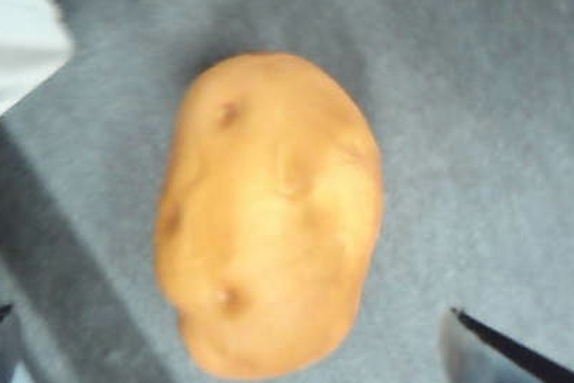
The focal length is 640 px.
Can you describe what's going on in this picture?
A lumpy, orange-tan potato lies on a grey surface, seen from above in a slightly blurry shot. Dark-edged gripper tips poke in at the lower left and lower right, and something white shows in the upper left corner. A darker band crosses the surface on the left.
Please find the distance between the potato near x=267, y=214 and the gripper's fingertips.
1.5 in
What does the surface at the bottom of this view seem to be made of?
It looks like a grey fabric or carpet-like material, though the blur makes it hard to be certain.
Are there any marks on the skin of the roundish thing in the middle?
Yes, it has a few small dark dimples, mostly along its left side.
